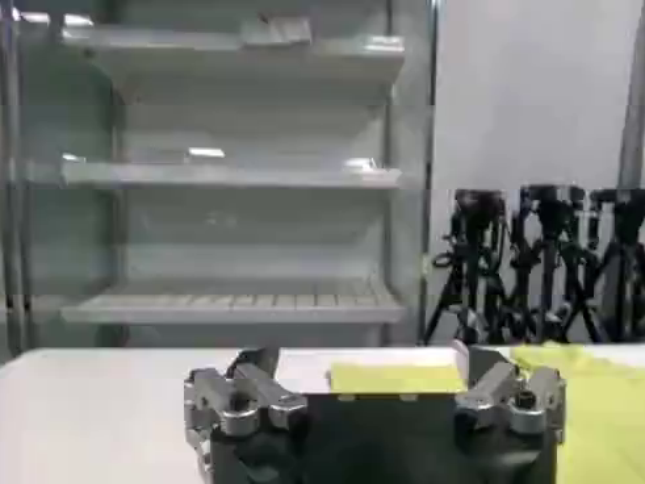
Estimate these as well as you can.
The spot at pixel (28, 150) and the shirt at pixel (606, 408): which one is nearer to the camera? shirt at pixel (606, 408)
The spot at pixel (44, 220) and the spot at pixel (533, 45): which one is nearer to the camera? spot at pixel (44, 220)
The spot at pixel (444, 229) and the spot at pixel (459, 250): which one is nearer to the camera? spot at pixel (459, 250)
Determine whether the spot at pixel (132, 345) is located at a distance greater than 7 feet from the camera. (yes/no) no
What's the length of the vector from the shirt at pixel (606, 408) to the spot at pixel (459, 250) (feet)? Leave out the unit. 3.0
